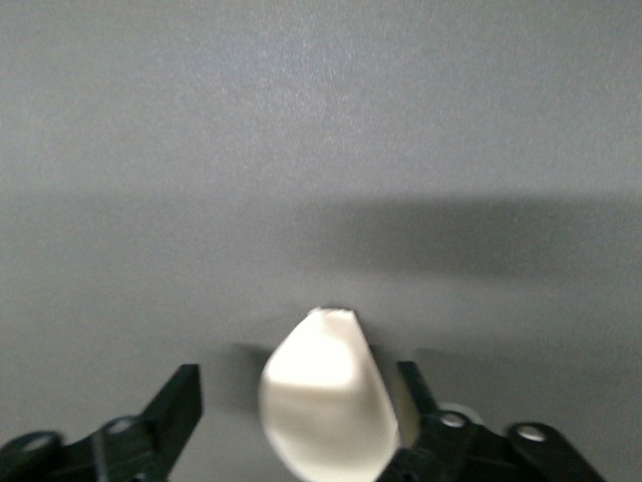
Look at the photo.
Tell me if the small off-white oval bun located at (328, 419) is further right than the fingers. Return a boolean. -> true
